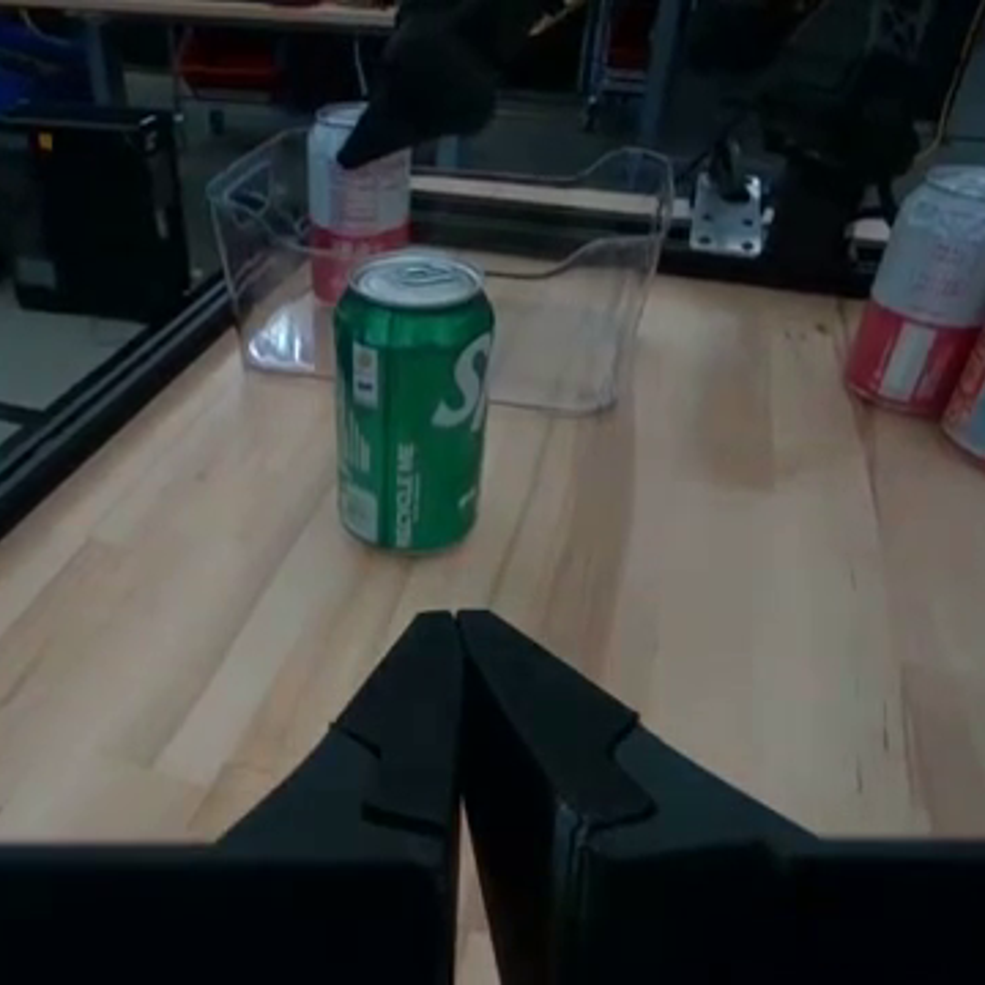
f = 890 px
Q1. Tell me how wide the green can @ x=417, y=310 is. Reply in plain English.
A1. Best guess: 0.060 m.

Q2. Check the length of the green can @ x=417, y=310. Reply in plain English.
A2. 0.127 m end to end.

